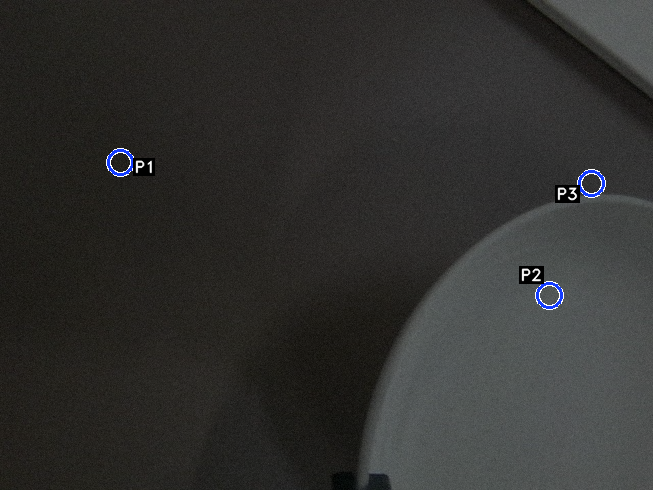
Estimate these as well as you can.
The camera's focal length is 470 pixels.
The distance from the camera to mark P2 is 7.7 inches.
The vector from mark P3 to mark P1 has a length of 8.8 inches.
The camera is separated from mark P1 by 6.8 inches.
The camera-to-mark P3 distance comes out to 9.7 inches.
